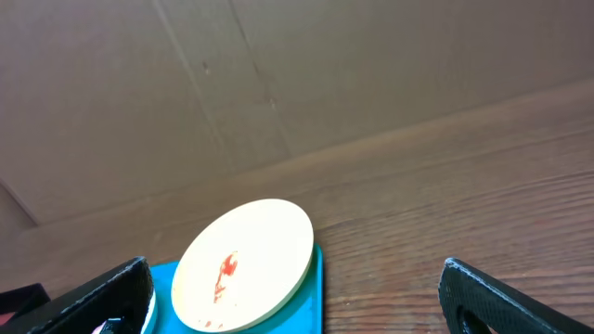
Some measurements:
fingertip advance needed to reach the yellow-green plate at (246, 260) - 22.7 centimeters
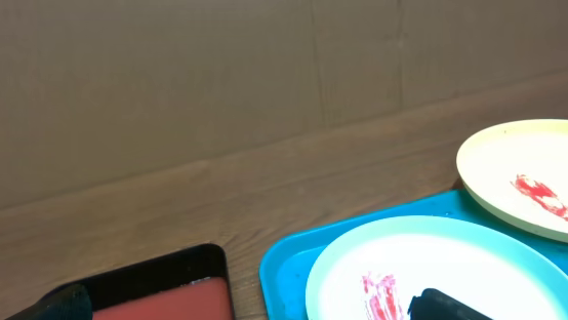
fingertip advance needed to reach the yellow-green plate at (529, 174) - 25.0 centimeters
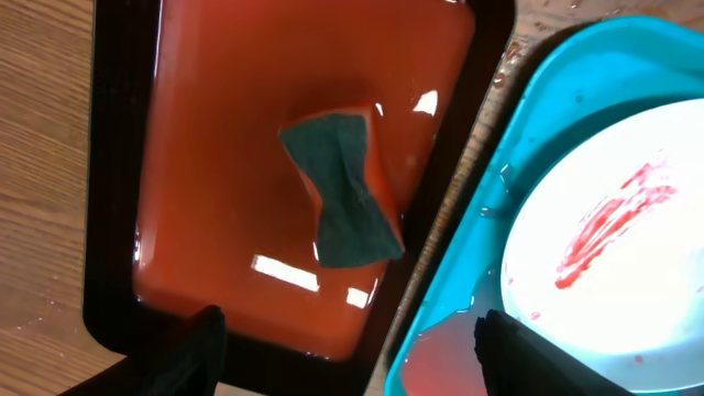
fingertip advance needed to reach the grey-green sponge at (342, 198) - 10.8 centimeters
